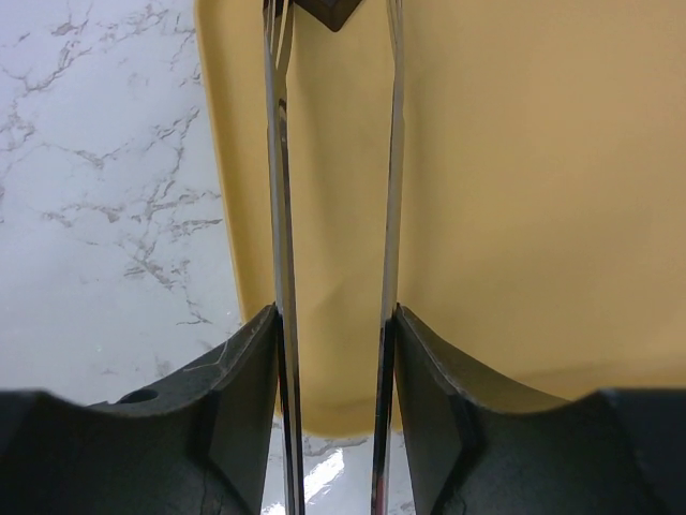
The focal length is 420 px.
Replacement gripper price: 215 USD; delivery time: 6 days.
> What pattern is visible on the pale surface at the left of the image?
Grey marble-like veining
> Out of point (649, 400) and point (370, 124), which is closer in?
Point (649, 400).
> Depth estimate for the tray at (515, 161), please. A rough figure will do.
~177 mm.
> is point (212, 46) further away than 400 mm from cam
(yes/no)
No.
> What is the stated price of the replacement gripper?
215 USD
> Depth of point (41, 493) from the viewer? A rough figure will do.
~35 mm.
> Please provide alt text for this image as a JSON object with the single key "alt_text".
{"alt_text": "A gripper's two black fingers hold thin strips above a yellow tray on a white, grey-veined surface."}
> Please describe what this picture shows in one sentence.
The picture shows a gripper with two dark fingers and long, thin strips over a yellow tray on a marble-patterned surface, with part of a dark object at the top edge.
